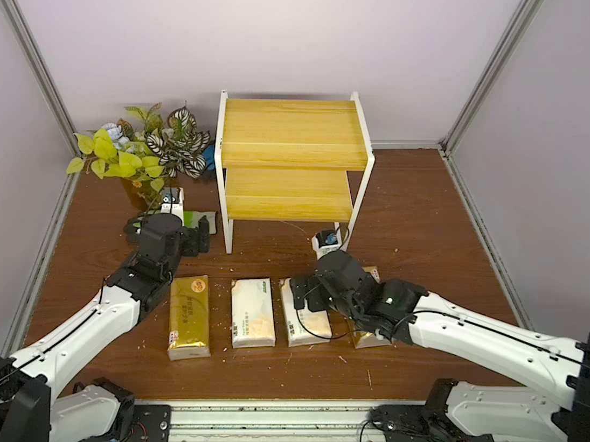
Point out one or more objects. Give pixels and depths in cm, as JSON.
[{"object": "artificial green leafy plant", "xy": [147, 145], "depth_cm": 84.9}]
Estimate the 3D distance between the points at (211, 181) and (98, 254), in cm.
36.5
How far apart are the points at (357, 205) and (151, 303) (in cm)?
45.8
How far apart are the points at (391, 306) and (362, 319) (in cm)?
5.1
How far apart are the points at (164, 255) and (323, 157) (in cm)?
34.8
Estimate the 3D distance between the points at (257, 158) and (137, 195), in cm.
42.4
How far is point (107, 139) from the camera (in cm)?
90.4
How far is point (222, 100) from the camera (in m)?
0.827
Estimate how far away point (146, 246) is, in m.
0.634
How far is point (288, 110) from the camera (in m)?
0.843
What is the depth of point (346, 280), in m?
0.599
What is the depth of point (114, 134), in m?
0.899
